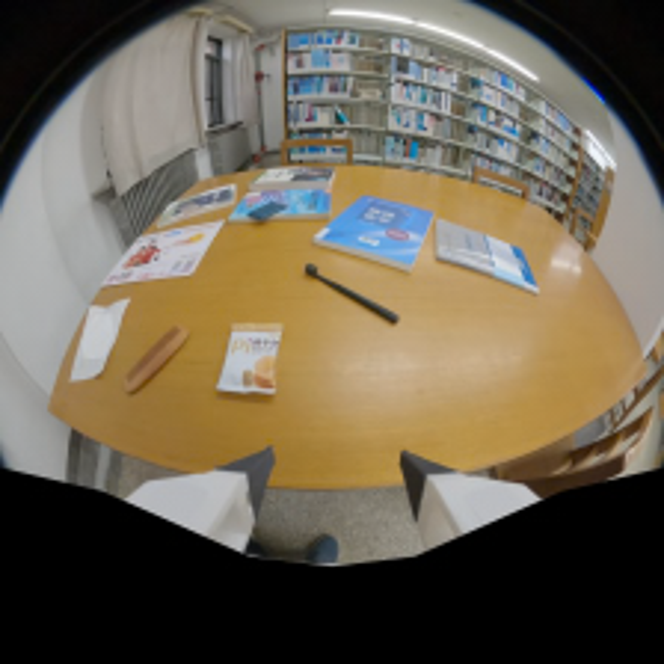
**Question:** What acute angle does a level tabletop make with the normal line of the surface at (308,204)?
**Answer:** 89 degrees

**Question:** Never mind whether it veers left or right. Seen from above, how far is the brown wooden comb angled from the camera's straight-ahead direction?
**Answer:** 34 degrees

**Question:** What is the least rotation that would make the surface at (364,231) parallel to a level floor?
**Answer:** 0 degrees

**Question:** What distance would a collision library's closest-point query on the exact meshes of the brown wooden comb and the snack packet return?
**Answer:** 73 millimeters

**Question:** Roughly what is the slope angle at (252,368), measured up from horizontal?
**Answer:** 4 degrees

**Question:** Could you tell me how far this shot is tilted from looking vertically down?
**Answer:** 39 degrees

